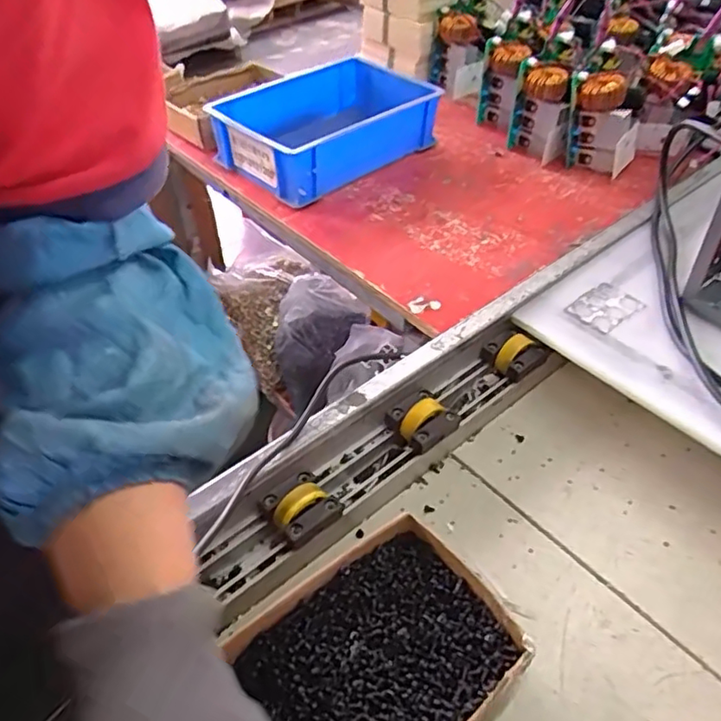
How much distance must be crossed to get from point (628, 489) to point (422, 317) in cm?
26.6

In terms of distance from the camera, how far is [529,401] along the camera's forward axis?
2.140 feet

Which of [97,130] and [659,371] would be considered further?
[659,371]

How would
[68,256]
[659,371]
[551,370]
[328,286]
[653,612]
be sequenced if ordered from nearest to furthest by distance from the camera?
[68,256] → [653,612] → [659,371] → [551,370] → [328,286]

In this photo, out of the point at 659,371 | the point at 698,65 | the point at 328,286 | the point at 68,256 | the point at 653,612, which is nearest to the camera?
the point at 68,256

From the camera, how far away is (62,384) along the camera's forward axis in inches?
9.62

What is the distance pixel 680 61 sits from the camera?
83.9cm

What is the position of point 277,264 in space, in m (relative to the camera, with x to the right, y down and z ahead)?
(-0.163, -0.190, 1.187)

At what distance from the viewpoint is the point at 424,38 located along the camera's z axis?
3.527 ft

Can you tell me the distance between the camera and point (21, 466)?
0.22m

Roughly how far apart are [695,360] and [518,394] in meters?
0.17

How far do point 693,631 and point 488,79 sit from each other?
0.85 metres

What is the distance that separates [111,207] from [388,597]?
35.3 centimetres

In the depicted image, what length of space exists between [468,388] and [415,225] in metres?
0.26

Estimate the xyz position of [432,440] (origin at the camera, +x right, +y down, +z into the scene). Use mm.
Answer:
(67, 74, 561)

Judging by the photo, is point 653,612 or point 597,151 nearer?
point 653,612

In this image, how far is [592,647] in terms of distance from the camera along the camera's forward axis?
46.8 cm

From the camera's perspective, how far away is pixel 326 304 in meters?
1.09

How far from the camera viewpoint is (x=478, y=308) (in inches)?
25.30

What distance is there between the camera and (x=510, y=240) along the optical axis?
2.454ft

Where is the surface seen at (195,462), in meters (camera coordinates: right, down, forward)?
(-0.068, 0.042, 0.248)

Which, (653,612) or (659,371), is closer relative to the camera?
(653,612)

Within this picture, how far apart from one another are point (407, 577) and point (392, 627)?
1.59 inches
